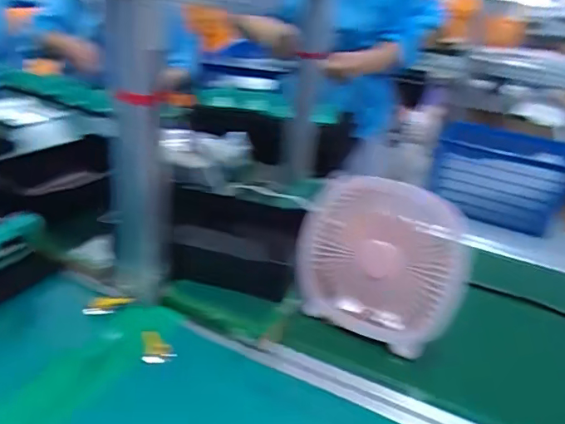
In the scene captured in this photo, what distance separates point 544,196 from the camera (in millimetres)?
2617

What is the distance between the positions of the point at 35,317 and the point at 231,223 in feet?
0.98

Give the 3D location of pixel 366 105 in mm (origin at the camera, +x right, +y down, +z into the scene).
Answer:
(234, -299, 1373)

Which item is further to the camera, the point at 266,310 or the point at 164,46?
the point at 164,46

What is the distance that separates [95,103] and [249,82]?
26.39 inches

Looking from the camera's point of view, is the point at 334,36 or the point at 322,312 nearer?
the point at 322,312

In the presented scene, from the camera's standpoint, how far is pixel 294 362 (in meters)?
0.55

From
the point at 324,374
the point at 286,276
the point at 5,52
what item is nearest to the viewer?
the point at 324,374

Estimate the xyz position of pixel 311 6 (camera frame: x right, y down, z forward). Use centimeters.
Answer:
(5.2, -37.5, 89.4)

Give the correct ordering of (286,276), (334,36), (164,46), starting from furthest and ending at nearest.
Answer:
1. (164,46)
2. (334,36)
3. (286,276)

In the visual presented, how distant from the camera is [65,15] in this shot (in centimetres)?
153.0

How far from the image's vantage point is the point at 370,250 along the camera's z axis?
586 mm

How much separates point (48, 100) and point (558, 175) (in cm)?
242.4

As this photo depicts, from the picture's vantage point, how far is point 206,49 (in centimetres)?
166.9

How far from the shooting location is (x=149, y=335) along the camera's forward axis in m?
0.55

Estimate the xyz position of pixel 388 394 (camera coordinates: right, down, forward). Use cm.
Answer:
(11.3, 19.4, 52.1)

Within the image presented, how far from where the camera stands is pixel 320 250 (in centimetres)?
62.9

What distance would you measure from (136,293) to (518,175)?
2.54 metres

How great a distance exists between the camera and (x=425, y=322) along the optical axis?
1.861 ft

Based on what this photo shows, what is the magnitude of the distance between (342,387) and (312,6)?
0.67 metres

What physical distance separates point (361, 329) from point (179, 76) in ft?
4.07

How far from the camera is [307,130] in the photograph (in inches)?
41.49

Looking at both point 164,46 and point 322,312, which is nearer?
point 322,312
